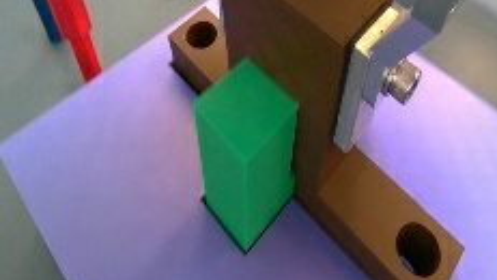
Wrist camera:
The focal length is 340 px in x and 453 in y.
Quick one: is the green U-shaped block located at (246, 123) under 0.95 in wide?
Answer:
nope
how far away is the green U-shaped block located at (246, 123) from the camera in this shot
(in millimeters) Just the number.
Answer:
128
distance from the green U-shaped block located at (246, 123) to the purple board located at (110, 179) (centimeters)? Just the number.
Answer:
9.2
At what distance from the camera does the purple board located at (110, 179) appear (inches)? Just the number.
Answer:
7.0
